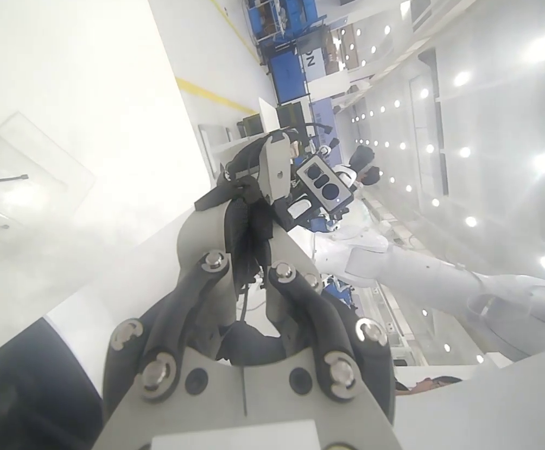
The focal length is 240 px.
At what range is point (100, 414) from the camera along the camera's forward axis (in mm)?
562

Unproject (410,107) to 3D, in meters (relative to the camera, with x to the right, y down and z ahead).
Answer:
(3.294, -2.864, 5.918)

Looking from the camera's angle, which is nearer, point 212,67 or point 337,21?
point 212,67

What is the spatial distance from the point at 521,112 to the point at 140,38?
550.9cm

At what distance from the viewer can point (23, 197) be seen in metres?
0.232

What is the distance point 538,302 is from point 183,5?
3051 mm

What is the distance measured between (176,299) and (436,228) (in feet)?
22.982

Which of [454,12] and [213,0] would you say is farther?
[454,12]

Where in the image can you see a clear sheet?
(51, 162)

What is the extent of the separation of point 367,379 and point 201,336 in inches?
2.07

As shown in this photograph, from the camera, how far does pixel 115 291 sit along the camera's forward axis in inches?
39.20

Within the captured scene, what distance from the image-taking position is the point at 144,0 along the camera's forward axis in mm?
474

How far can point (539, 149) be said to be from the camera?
12.526ft

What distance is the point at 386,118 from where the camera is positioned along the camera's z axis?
20.272 ft

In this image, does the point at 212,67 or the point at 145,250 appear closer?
the point at 145,250

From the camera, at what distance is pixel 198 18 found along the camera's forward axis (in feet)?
7.833

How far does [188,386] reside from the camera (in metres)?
0.063

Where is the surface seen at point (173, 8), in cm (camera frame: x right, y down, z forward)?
(-86.8, -188.7, 191.5)
